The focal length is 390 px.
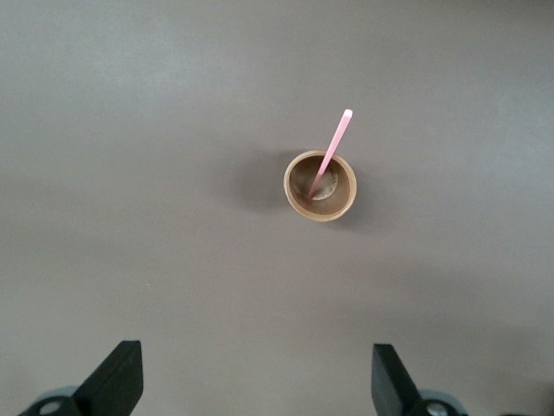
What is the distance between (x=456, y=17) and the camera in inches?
20.44

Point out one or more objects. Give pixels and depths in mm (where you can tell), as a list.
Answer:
- chopstick (333,146): 412 mm
- tan cup (323,187)

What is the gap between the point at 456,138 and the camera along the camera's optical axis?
1.789 feet

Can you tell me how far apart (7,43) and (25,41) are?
27mm

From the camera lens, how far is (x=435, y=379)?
0.61 m

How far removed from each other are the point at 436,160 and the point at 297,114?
0.21m

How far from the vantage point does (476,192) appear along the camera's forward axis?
0.56 m

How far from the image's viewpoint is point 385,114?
545 mm

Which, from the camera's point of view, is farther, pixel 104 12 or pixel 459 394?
pixel 459 394

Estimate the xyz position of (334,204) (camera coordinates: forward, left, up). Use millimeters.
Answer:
(494, -72, 4)

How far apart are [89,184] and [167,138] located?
5.43 inches

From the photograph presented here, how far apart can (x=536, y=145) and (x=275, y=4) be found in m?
0.41

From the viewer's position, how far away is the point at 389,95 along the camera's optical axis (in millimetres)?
541

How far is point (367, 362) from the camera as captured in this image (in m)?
0.61

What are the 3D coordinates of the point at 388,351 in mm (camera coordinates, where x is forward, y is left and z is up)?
(138, -39, -51)

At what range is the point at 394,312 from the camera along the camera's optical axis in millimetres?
592

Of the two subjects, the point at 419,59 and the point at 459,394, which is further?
the point at 459,394
